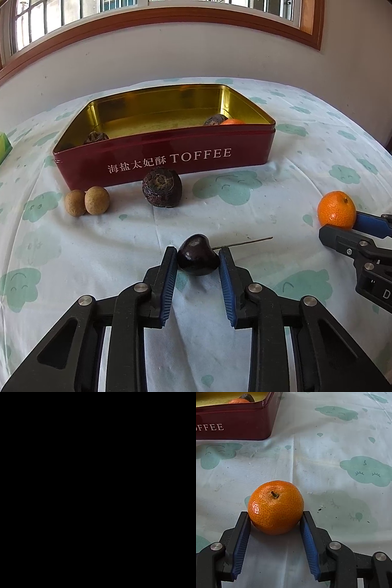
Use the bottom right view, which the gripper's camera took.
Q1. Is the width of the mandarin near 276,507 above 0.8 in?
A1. yes

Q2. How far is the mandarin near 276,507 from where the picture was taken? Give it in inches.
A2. about 4.0 in

